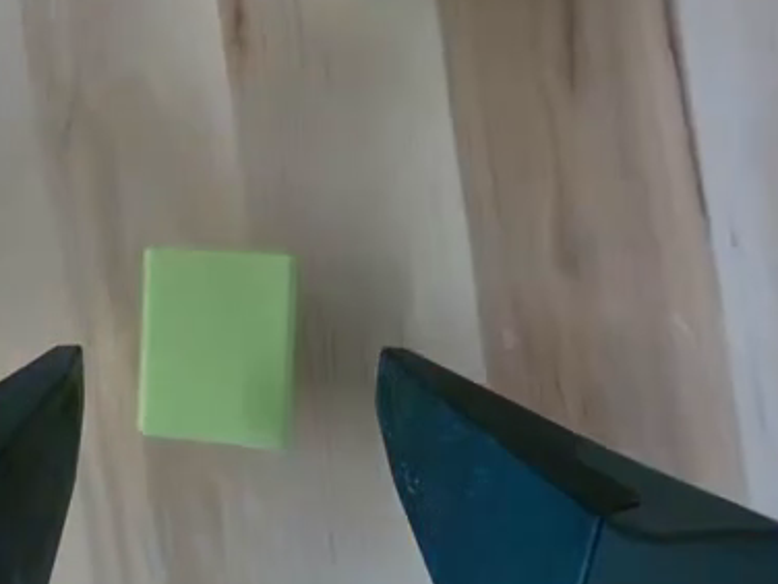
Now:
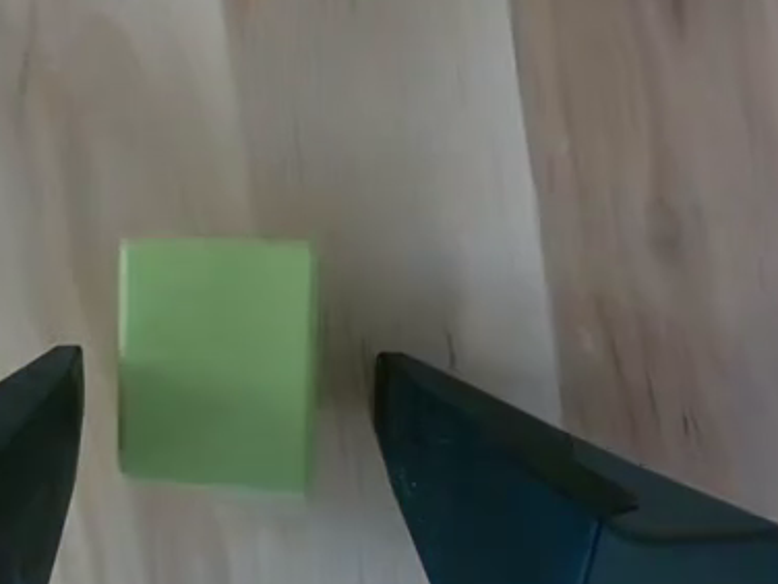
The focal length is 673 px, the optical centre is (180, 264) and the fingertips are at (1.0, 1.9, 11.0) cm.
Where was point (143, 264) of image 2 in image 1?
[163, 268]
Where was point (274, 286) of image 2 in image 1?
[261, 288]
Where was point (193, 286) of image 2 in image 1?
[200, 284]
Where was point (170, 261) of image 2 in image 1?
[184, 267]
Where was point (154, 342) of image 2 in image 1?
[170, 330]
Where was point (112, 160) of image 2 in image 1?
[137, 188]
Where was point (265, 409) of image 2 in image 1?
[254, 382]
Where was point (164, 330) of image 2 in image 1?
[178, 320]
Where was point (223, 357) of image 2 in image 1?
[221, 337]
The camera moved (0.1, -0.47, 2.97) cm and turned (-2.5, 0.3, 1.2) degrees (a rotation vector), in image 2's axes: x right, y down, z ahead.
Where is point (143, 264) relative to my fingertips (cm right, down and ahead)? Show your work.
Same point in image 1: (163, 268)
Lens distortion: small
Without the rotation = (163, 268) rotated by (2.5, -0.3, -1.2) degrees = (159, 239)
Parallax in y = 239 - 264 = -25 px
Pixels from centre = 239 - 264 = -25 px
Depth = (focal length × move down - pixels from centre × move ahead) / parallax = (673 × (-0.47) - (-25) × 2.97) / (-25) = (-316.31 - (-74.25)) / (-25) = -242.06 / (-25) = 9.7 cm
Right of the camera = (x - centre x) × depth / focal length = (143 - 180) × 9.7 / 673 = -0.5 cm
Down from the camera = (y - centre y) × depth / focal length = (264 - 264) × 9.7 / 673 = 0.0 cm
From the fingertips = (right, down, depth) - fingertips = (-0.5, 0.0, 9.7) - (1.0, 1.9, 11.0) = (-1.5, -1.9, -1.3) cm
Would closing now pinch that exact spot? no
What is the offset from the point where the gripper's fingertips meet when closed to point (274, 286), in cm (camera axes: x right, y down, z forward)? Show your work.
Same point in image 1: (261, 288)
Lens distortion: small
Without the rotation = (261, 288) rotated by (2.5, -0.3, -1.2) degrees = (258, 257)
Parallax in y = 257 - 286 = -29 px
Pixels from centre = 257 - 264 = -7 px
Depth = (focal length × move down - pixels from centre × move ahead) / parallax = (673 × (-0.47) - (-7) × 2.97) / (-29) = (-316.31 - (-20.79)) / (-29) = -295.52 / (-29) = 10.2 cm
Right of the camera = (x - centre x) × depth / focal length = (274 - 180) × 10.2 / 673 = 1.4 cm
Down from the camera = (y - centre y) × depth / focal length = (286 - 264) × 10.2 / 673 = 0.3 cm
From the fingertips = (right, down, depth) - fingertips = (1.4, 0.3, 10.2) - (1.0, 1.9, 11.0) = (0.4, -1.6, -0.8) cm
Would closing now pinch that exact spot? maybe
